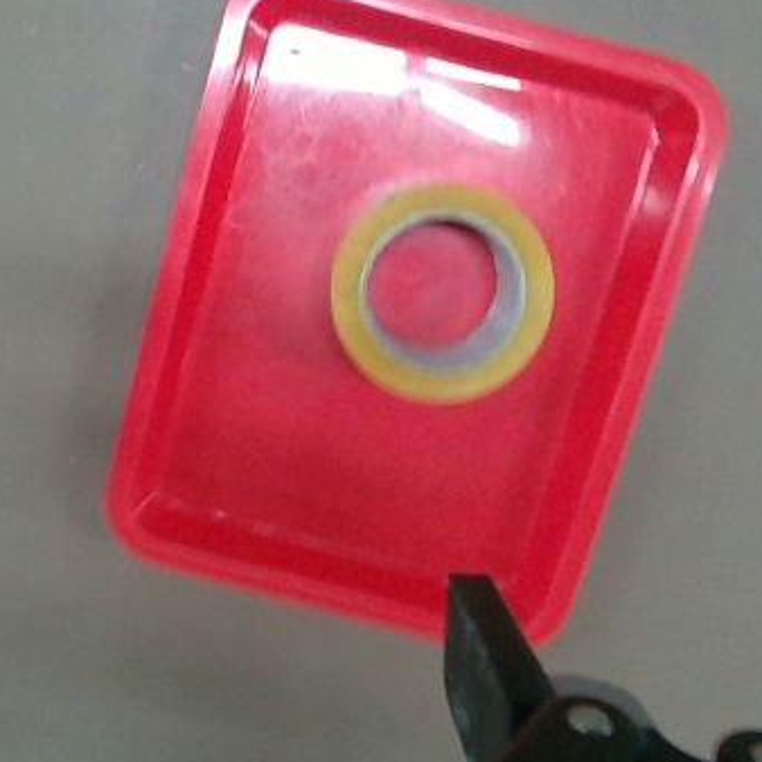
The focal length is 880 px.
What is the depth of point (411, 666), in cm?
51.9
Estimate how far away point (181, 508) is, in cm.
51.0
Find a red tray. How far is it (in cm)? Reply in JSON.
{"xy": [273, 470], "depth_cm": 50.7}
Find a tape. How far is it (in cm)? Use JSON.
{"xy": [458, 373], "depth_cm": 44.9}
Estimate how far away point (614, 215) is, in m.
0.48
